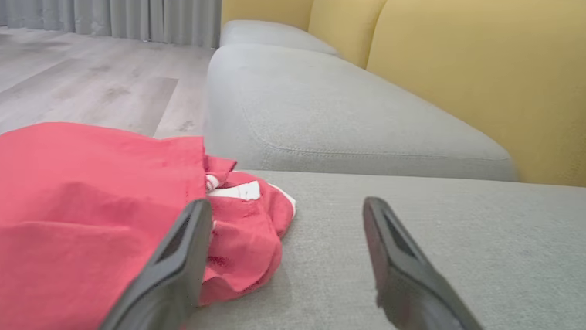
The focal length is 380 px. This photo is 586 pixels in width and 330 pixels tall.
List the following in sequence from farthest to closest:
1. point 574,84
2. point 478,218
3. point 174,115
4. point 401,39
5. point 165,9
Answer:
point 165,9 → point 174,115 → point 401,39 → point 574,84 → point 478,218

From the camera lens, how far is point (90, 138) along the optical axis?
0.945ft

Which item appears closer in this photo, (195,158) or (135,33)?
(195,158)

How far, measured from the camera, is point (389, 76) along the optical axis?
1.454 m

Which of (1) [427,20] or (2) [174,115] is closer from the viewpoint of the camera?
(1) [427,20]

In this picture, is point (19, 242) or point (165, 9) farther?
point (165, 9)

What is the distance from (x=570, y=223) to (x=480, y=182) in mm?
121

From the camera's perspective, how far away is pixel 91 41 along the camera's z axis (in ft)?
9.816

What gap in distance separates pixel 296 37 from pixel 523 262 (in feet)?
6.414

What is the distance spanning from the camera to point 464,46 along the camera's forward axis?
1031 mm

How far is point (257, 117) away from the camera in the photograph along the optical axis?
725 millimetres

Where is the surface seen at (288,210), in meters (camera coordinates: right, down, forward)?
(-0.004, 0.038, 0.313)

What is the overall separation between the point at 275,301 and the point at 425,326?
178 mm

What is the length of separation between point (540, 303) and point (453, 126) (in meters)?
0.596

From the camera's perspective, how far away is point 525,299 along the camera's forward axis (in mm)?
268

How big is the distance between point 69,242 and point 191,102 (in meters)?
1.790

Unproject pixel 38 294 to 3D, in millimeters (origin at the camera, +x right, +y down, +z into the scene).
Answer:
(-109, 55, 154)

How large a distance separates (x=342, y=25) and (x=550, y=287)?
6.196ft

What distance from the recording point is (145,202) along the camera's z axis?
0.722 feet

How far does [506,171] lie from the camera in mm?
755

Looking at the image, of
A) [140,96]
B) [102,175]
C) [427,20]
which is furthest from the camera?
[140,96]

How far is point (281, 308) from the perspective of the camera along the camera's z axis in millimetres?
228

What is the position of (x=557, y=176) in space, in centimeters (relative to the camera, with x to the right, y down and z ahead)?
(51.2, 2.3, 73.1)
